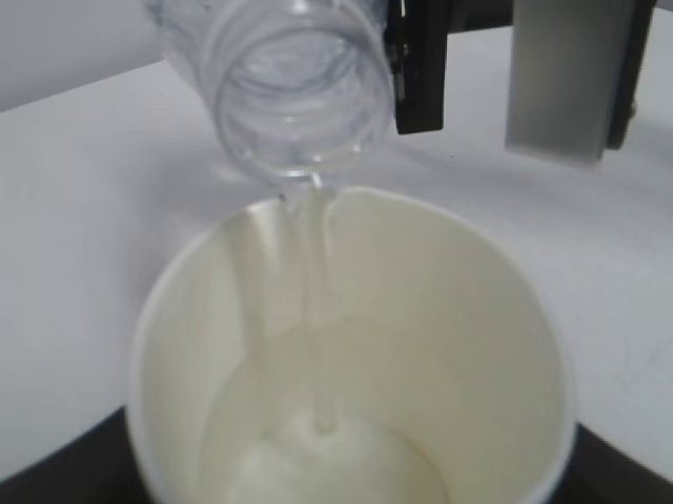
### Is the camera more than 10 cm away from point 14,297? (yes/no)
Yes.

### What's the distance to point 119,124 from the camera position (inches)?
13.3 in.

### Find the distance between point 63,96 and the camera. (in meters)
0.365 m.

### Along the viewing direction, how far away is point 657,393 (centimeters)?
19.7 cm.

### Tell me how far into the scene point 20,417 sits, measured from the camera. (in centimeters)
18.2 cm.

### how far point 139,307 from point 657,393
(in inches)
8.2 in.

